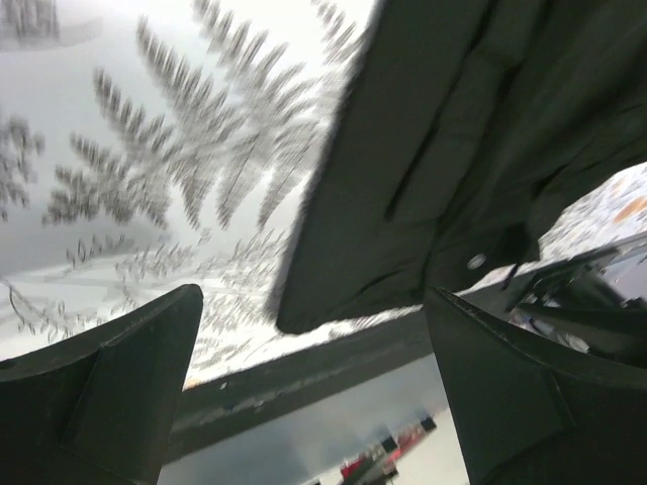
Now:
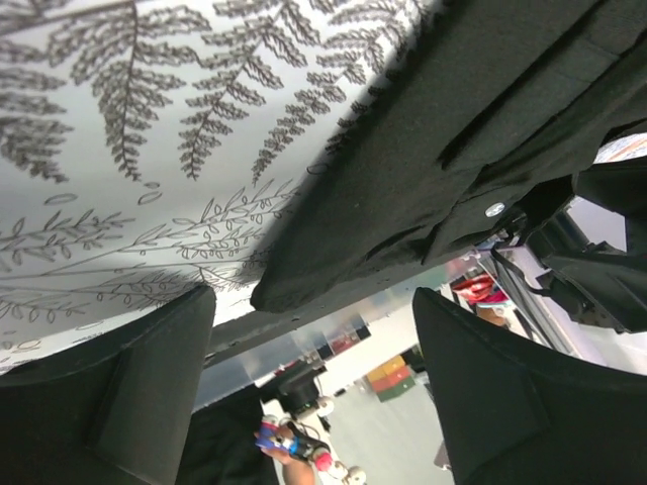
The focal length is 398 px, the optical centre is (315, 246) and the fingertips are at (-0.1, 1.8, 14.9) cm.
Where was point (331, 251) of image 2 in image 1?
[323, 282]
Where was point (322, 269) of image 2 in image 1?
[322, 299]
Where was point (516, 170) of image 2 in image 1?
[458, 220]
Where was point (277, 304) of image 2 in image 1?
[292, 324]
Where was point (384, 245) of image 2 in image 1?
[370, 282]
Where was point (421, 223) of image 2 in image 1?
[400, 268]
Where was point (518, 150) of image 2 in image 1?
[452, 204]
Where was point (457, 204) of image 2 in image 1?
[432, 253]
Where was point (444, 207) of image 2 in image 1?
[418, 255]
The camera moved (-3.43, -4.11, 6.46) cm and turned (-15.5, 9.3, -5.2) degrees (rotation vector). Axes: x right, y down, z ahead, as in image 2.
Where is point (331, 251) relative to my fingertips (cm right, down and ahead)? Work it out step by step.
Match in image 1: (323, 282)
Lens distortion: small
With the camera's turn undone = (323, 282) rotated by (15.5, -9.3, 5.2) degrees = (259, 171)
Parallax in y = 171 - 251 = -80 px
Pixels from centre = 171 - 246 = -75 px
Depth = (focal length × move down - pixels from centre × move ahead) / parallax = (398 × (-4.11) - (-75) × 6.46) / (-80) = (-1635.78 - (-484.5)) / (-80) = -1151.28 / (-80) = 14.4 cm
Right of the camera = (x - centre x) × depth / focal length = (331 - 315) × 14.4 / 398 = 0.6 cm
Down from the camera = (y - centre y) × depth / focal length = (251 - 246) × 14.4 / 398 = 0.2 cm
From the fingertips = (right, down, depth) - fingertips = (0.6, 0.2, 14.4) - (-0.1, 1.8, 14.9) = (0.7, -1.6, -0.5) cm
If I closed now, would that point be between the fingertips? maybe
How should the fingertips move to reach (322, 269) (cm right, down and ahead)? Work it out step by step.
Match in image 1: (322, 299)
Lens distortion: small
With the camera's turn undone = (322, 299) rotated by (15.5, -9.3, 5.2) degrees = (257, 188)
Parallax in y = 188 - 269 = -81 px
Pixels from centre = 188 - 246 = -58 px
Depth = (focal length × move down - pixels from centre × move ahead) / parallax = (398 × (-4.11) - (-58) × 6.46) / (-81) = (-1635.78 - (-374.68)) / (-81) = -1261.1 / (-81) = 15.6 cm
Right of the camera = (x - centre x) × depth / focal length = (322 - 315) × 15.6 / 398 = 0.3 cm
Down from the camera = (y - centre y) × depth / focal length = (269 - 246) × 15.6 / 398 = 0.9 cm
From the fingertips = (right, down, depth) - fingertips = (0.3, 0.9, 15.6) - (-0.1, 1.8, 14.9) = (0.4, -0.9, 0.7) cm
If I closed now, would that point be between the fingertips? maybe
